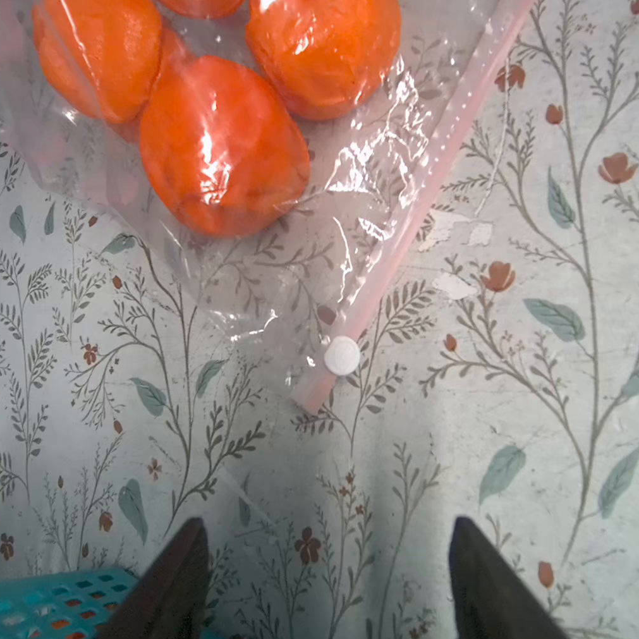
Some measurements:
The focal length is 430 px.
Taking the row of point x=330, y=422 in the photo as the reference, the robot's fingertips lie below it.
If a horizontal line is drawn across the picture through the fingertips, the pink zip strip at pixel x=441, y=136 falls above it.
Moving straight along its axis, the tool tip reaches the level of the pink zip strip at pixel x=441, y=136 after 5.6 in.
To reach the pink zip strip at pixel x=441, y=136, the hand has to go right.
